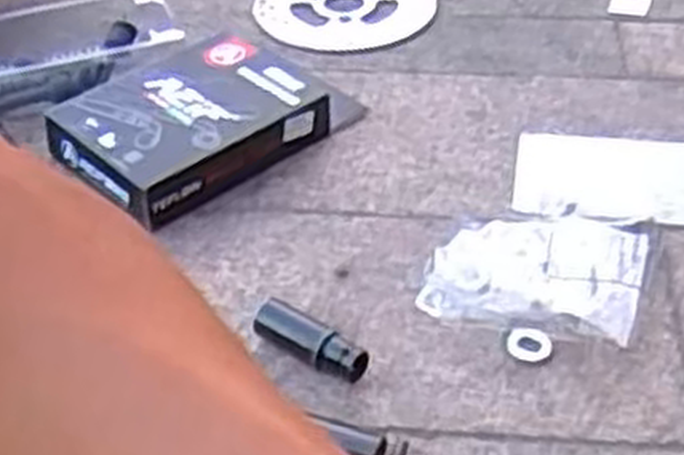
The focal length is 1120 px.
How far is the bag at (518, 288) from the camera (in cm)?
75.5
